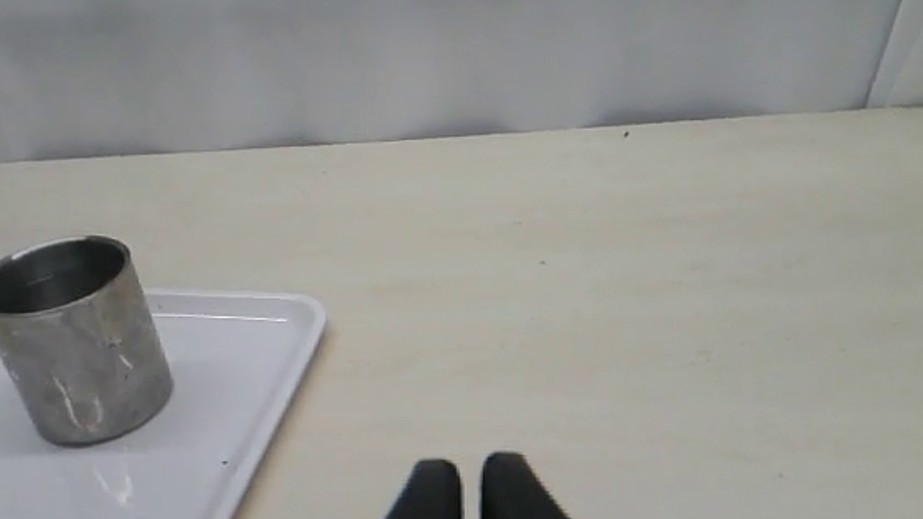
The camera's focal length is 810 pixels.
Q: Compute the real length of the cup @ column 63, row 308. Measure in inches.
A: 4in
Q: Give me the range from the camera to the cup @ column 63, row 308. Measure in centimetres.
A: 36cm
